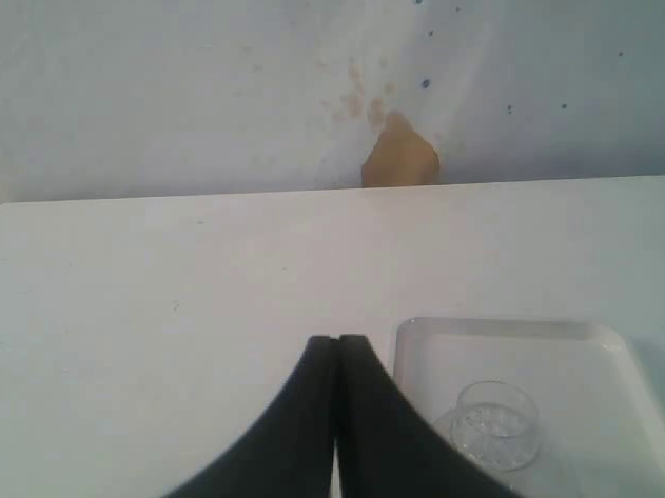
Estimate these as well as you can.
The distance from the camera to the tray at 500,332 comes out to 43 cm.
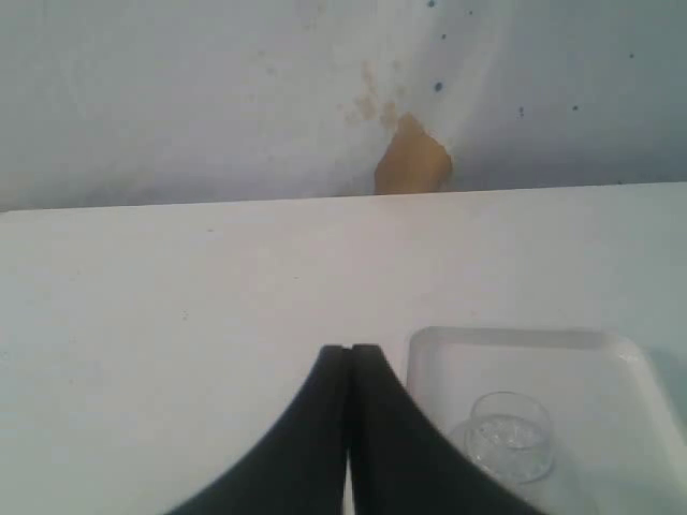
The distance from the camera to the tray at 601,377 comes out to 38 cm.
